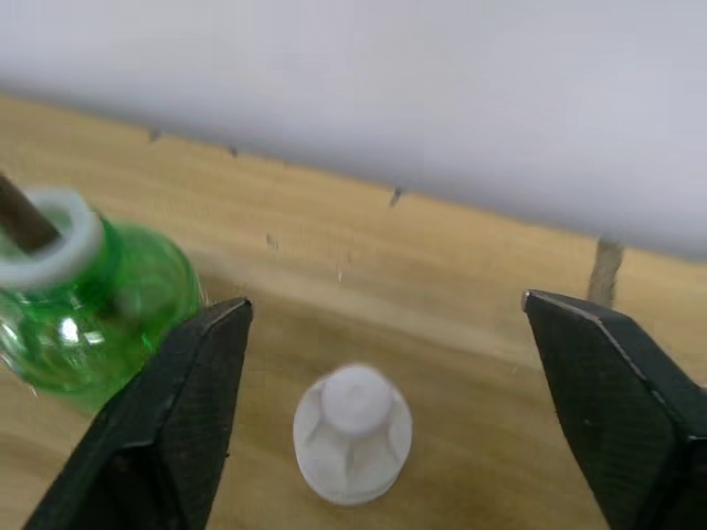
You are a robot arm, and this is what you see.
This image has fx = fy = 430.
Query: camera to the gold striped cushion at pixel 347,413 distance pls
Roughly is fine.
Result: I can't answer that: there isn't a gold striped cushion in the photo.
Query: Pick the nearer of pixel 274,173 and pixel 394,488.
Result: Pixel 394,488.
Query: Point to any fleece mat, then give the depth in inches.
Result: I can't see the fleece mat here.
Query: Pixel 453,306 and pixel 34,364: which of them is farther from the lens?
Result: Pixel 453,306 sits farther back.
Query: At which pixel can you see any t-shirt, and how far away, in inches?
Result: The camera can't see the t-shirt from here.
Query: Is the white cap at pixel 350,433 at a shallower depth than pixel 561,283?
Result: yes
